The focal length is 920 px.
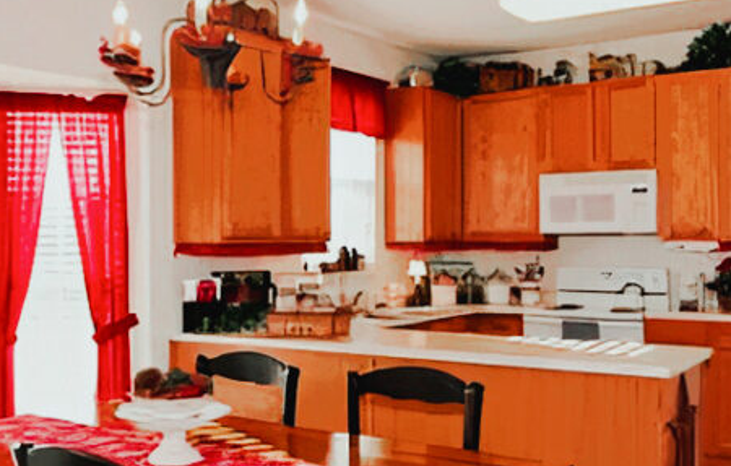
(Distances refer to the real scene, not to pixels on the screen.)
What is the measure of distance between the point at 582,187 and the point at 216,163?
8.85 feet

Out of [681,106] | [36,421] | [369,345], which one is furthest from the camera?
[681,106]

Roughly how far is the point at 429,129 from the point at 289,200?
179 cm

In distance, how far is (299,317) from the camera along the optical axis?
4.23 m

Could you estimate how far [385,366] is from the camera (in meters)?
3.85

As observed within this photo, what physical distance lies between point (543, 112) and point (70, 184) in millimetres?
3317

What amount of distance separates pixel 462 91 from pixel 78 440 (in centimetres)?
449

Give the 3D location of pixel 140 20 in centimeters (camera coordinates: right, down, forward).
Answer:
(-106, -98, 439)

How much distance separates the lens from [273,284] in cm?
507

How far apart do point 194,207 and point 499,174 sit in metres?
2.68

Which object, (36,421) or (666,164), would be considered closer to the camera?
(36,421)

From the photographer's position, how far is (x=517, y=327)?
20.4ft

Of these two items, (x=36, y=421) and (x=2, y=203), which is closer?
(x=36, y=421)

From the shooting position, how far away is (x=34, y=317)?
4256mm

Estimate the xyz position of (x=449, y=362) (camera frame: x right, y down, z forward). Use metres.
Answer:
(0.33, 0.52, 3.63)

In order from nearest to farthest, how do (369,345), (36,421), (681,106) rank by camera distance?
(36,421) → (369,345) → (681,106)

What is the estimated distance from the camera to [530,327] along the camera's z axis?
6.12 m

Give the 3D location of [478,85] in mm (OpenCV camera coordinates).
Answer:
(767, -1002, 6614)

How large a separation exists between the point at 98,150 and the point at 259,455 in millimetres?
2287

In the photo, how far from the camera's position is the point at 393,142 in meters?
6.26

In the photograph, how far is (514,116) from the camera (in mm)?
6437

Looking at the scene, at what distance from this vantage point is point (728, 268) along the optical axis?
5885 mm

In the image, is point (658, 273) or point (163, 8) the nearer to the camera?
point (163, 8)
